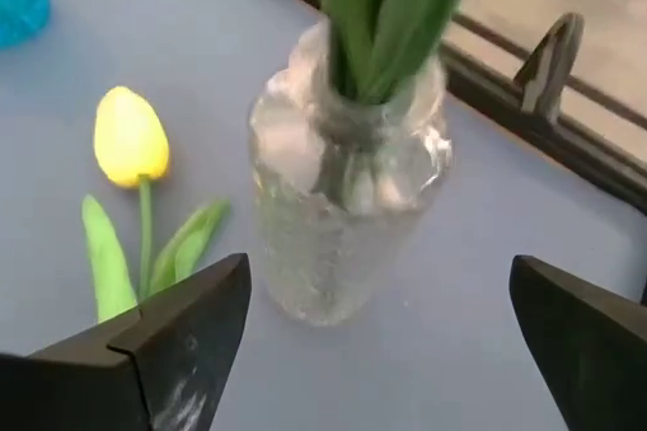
> if the hand moves 6 inches straight ahead, does it still fall short of the yellow tulip @ [131, 146]
Return a boolean.
False
> if the hand moves 1.8 inches straight ahead, does it still fall short of the green stem @ [145, 209]
Return a boolean.
True
> Move the end effector until it points at the yellow tulip @ [131, 146] — how far in each direction, sideways and vertical? (in inches) Leave out the unit. Count left and down as positive.
(4.7, -0.4)
> How far do I need to slide sideways to line up with the green stem @ [145, 209]? (in inches) Leave out the unit. Use signs: + is left.
4.3
